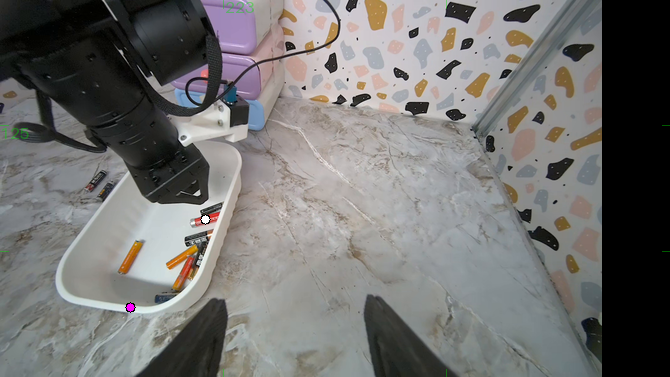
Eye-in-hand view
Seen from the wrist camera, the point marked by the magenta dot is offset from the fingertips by 0.170 metres to the left.
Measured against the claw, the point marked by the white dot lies left.
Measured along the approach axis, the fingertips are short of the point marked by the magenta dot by 0.077 metres.
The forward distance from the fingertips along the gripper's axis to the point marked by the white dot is 0.214 metres.
